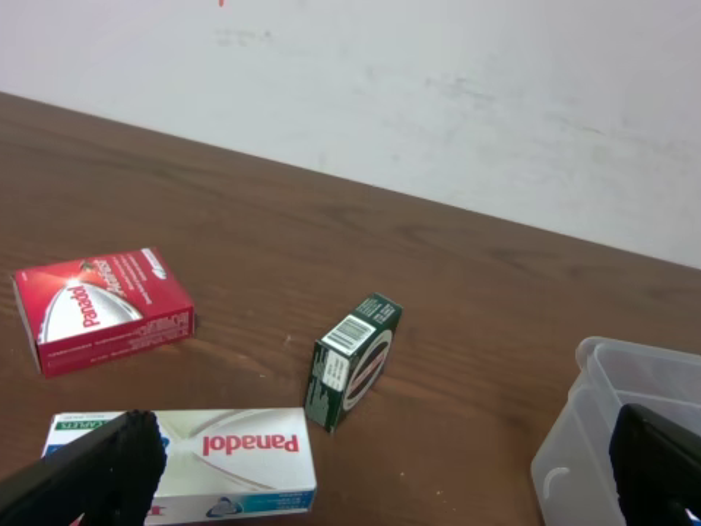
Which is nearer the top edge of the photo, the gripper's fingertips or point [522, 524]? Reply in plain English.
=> The gripper's fingertips are nearer the top of the photo than point [522, 524].
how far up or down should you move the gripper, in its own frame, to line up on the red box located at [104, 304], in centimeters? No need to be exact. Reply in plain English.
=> For the arm to point straight at the red box located at [104, 304], its up/down shift in the tool frame is 8cm down.
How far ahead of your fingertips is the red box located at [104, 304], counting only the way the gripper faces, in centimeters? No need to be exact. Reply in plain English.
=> Measured along the approach axis, the fingertips are short of the red box located at [104, 304] by 18cm.
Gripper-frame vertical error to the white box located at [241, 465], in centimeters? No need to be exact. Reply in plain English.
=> The up/down move of the end effector in its own frame that lines it up with the white box located at [241, 465] is 12cm down.
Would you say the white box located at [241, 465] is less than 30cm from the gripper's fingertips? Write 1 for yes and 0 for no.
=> 1
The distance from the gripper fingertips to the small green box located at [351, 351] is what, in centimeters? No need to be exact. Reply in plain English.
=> From the end effector fingertips to the small green box located at [351, 351] it is 17cm.
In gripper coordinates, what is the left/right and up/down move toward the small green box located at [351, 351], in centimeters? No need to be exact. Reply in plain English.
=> In the gripper's own frame, pointing the fingers straight at the small green box located at [351, 351] calls for a shift of 1cm left and 8cm down.
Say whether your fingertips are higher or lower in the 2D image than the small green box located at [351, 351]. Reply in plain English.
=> In the 2D image, the fingertips appear lower than the small green box located at [351, 351].
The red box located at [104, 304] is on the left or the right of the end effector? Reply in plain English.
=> For alignment with the red box located at [104, 304], the direction of travel is left.
